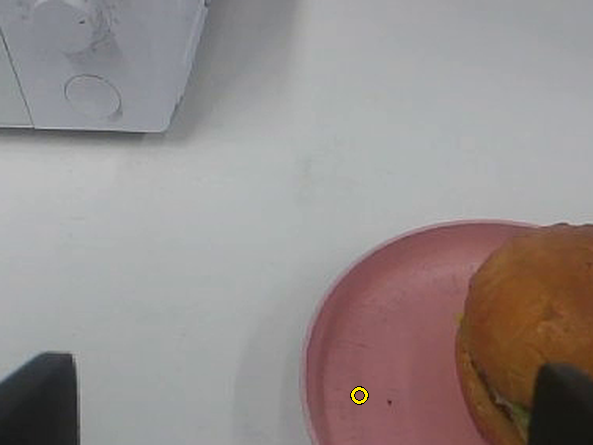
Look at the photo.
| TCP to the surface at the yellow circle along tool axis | 0.243 metres. |
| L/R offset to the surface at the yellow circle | Right 0.029 metres. |
